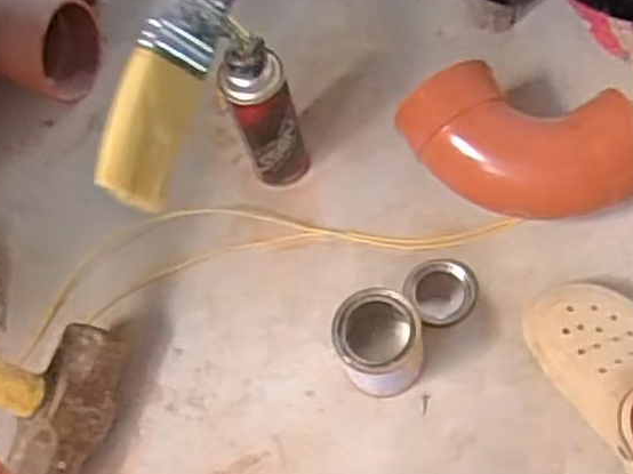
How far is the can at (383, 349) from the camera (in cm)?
77.8
